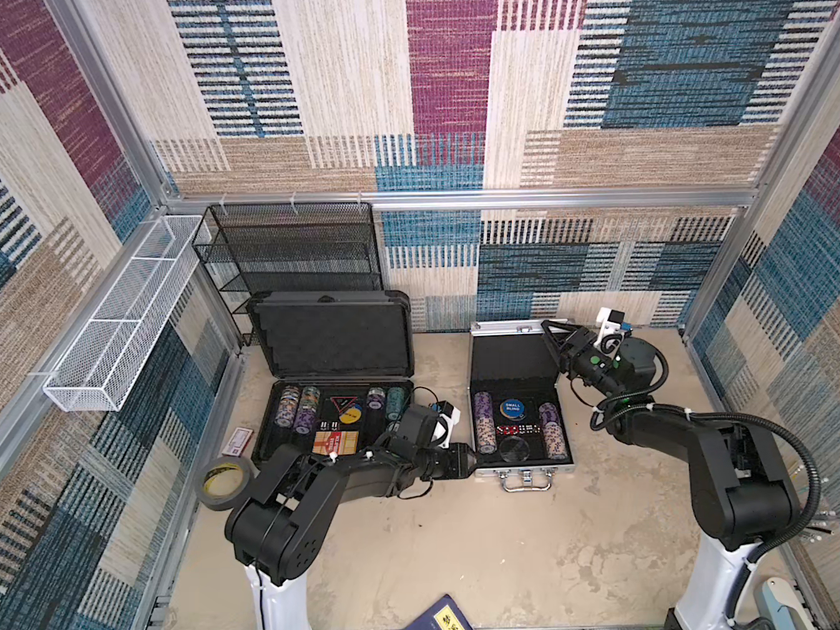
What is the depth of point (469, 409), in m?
1.039
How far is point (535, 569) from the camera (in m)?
0.859
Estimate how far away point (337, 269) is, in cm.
111.6
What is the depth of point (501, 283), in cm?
115.9
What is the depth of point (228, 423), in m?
1.084
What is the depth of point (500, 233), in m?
1.054
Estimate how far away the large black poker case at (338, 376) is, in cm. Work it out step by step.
Edge pixels: (262, 376), (414, 376)
Physical size ≈ 34.3 cm
Apparent size = 414 - 262 = 152 px
Focal length ≈ 470 px
Distance = focal length * physical size / apparent size = 470 * 34.3 / 152 = 106.1 cm
